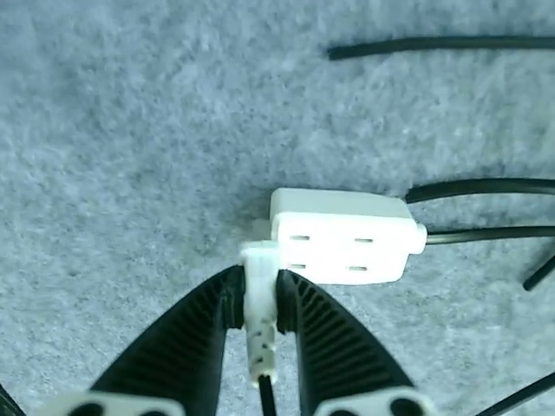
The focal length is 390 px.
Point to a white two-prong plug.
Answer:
(261, 299)

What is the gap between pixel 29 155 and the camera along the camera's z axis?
0.146 meters

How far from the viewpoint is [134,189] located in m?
0.151

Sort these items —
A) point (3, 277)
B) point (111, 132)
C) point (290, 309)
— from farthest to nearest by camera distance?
1. point (3, 277)
2. point (111, 132)
3. point (290, 309)

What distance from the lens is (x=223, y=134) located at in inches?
5.44

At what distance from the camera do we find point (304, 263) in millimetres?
137

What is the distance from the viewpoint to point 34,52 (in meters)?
0.128

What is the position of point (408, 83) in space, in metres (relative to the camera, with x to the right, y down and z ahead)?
(0.038, -0.040, 0.126)

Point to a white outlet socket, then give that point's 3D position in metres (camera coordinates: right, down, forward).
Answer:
(342, 237), at (0.019, 0.010, 0.133)

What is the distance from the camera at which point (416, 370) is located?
192 mm

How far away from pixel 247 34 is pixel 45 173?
94mm

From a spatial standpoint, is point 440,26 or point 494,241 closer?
point 440,26

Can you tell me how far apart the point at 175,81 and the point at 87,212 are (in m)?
0.067

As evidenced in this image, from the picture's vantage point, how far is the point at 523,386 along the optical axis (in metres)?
0.193

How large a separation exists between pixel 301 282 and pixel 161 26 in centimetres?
9.1

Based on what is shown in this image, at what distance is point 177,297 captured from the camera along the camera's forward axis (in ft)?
0.581

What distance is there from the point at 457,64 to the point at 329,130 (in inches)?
1.74

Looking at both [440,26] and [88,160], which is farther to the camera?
[88,160]

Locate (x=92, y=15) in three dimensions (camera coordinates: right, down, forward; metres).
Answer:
(-0.061, -0.060, 0.122)
